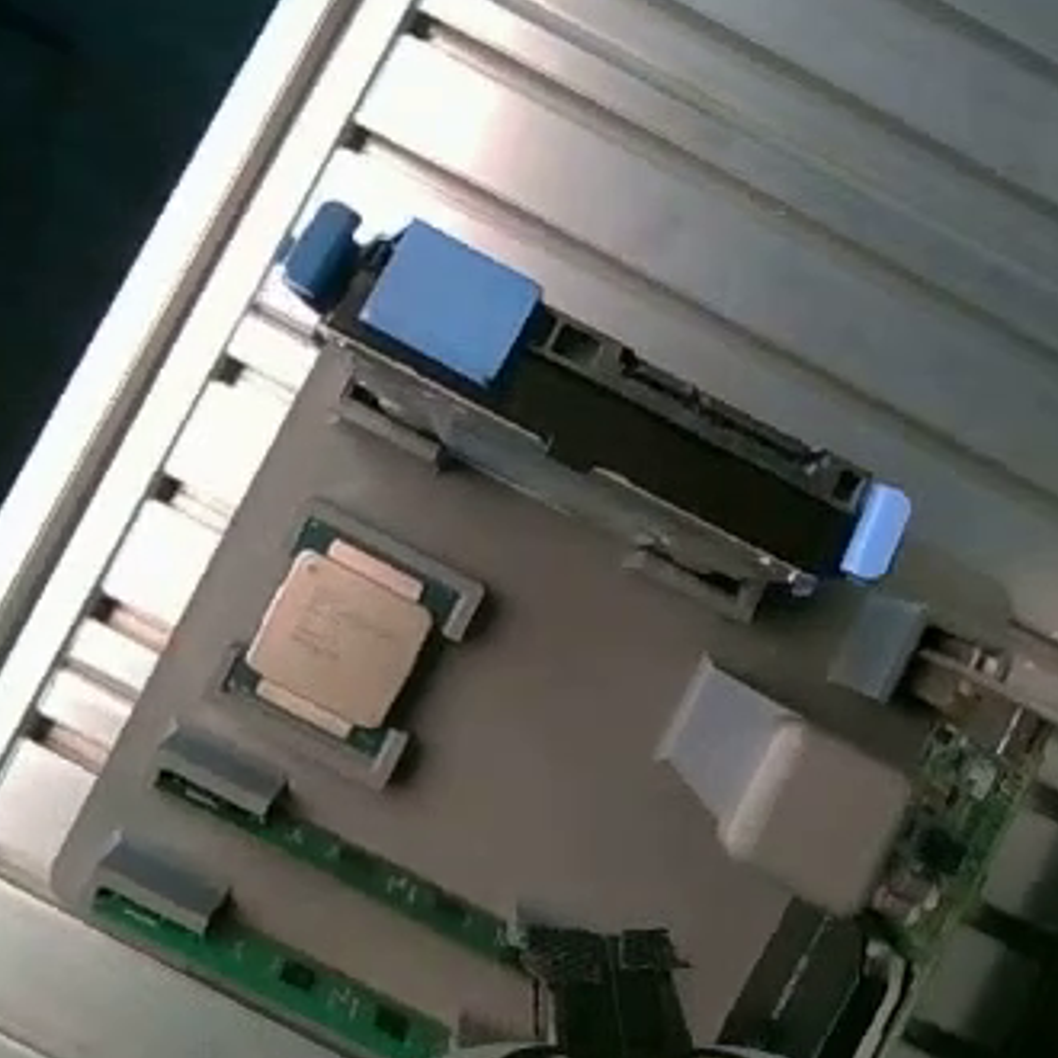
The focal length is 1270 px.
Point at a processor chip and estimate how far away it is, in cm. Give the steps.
Pixel: (341, 639)
Opposite edges: (267, 610), (405, 679)
Size in pixels = sqrt((405 - 267)**2 + (679 - 610)**2) = 154 px
Real size ~ 4.3 cm
Distance = focal length * real size / size in pixels = 1270 * 4.3 / 154 = 35.5 cm
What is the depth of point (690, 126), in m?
0.387
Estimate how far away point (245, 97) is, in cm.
38.1
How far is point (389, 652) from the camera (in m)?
0.354
